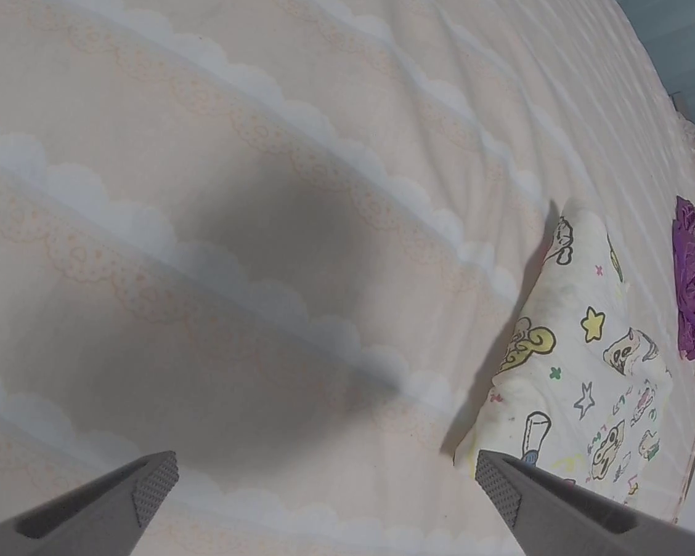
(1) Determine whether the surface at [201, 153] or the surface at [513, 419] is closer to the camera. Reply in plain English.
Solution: Closer: the surface at [201, 153]
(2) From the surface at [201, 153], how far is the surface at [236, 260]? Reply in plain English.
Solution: My estimate is 4.4cm.
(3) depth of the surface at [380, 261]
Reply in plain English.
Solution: Estimated at 14.2cm.
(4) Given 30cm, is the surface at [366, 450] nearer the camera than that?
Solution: yes
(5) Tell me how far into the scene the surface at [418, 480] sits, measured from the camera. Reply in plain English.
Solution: The surface at [418, 480] sits about 14.1cm away.
